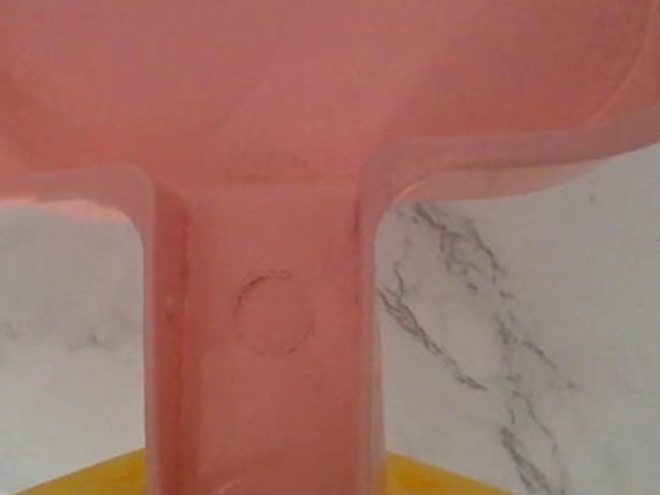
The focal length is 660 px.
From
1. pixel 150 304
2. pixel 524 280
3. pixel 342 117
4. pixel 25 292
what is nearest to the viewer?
pixel 150 304

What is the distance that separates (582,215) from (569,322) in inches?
1.00

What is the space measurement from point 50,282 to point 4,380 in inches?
0.91

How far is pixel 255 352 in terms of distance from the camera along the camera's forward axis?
7.7 cm

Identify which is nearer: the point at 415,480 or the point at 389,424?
the point at 415,480

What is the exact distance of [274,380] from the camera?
0.077m

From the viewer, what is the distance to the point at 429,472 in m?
0.081

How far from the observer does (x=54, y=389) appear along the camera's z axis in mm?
138

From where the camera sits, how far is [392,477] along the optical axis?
0.079 metres

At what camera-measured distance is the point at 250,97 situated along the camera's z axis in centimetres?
10.9

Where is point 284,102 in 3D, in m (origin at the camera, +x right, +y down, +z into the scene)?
(-0.008, -0.024, 0.109)

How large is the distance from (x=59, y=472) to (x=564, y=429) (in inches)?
4.51

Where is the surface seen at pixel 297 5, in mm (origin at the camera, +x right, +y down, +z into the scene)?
(-6, -41, 109)

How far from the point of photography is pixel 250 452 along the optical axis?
0.076 metres

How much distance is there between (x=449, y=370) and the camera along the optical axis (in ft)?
0.504

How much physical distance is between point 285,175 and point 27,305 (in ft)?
0.227

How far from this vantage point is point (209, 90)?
11.0 cm

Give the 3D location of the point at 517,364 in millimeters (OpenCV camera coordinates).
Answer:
(43, 27, 157)

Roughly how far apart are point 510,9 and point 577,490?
4.39 inches

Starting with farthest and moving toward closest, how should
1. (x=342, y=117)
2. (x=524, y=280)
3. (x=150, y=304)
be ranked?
(x=524, y=280) → (x=342, y=117) → (x=150, y=304)

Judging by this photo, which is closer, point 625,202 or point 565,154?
point 565,154

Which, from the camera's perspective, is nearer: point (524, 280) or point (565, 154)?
point (565, 154)

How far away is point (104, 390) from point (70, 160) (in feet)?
0.182
